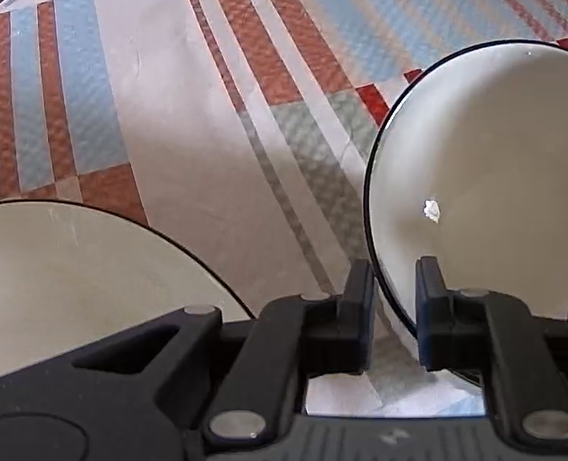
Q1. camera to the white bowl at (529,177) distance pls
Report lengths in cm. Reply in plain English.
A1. The photo places the white bowl at (529,177) at a depth of 17.7 cm.

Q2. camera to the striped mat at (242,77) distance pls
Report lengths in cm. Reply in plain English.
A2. The photo places the striped mat at (242,77) at a depth of 31.1 cm.

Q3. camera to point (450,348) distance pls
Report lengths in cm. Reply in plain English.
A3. The photo places point (450,348) at a depth of 9.7 cm.

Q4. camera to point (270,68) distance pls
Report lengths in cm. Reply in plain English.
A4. The photo places point (270,68) at a depth of 31.6 cm.

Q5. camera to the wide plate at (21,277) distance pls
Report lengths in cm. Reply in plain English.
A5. The photo places the wide plate at (21,277) at a depth of 21.1 cm.

